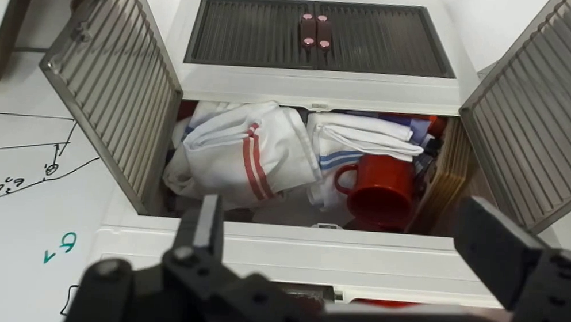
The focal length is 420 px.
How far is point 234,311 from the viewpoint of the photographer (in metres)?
0.09

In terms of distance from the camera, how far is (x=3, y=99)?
0.88 meters

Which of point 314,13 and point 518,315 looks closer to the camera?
point 518,315

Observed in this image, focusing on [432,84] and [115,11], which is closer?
[115,11]

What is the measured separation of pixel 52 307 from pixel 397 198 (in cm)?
54.0

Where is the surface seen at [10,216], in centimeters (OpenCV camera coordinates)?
(-48.5, 9.8, 71.3)

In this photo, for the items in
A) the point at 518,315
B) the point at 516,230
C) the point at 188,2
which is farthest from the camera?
the point at 188,2

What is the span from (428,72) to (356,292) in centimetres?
36.8

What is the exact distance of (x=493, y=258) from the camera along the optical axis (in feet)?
0.45

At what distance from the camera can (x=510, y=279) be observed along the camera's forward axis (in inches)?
5.11

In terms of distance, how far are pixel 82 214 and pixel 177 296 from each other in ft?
2.31

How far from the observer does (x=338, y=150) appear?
607 millimetres

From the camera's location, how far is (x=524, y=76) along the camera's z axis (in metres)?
0.47

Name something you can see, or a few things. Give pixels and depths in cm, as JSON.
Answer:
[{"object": "lowest doors", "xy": [314, 33], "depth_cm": 65.5}, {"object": "red mug", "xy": [380, 188], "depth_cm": 57.5}]

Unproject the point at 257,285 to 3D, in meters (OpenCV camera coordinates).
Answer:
(-0.007, 0.028, 0.095)

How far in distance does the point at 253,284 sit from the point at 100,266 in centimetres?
4.0

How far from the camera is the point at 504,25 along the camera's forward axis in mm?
768

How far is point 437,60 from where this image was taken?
63.9cm
